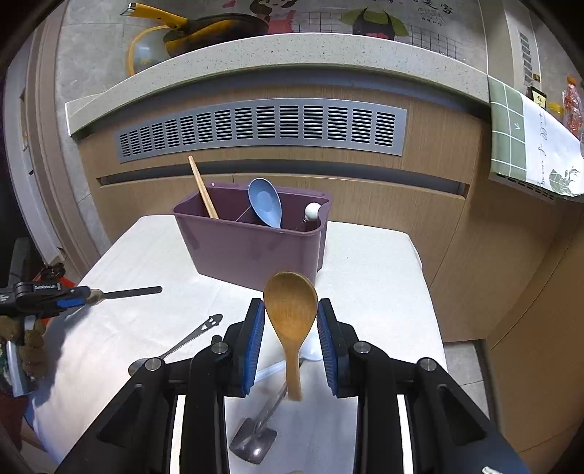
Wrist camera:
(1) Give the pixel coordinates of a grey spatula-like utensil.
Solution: (256, 434)
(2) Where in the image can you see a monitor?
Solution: not in this picture
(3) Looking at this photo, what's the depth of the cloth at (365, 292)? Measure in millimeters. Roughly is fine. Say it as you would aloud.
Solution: two hundred seventy-seven millimetres
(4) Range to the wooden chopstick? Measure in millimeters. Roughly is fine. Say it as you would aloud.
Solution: two hundred ninety-seven millimetres
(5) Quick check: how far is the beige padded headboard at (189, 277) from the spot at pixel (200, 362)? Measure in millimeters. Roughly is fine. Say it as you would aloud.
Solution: not visible
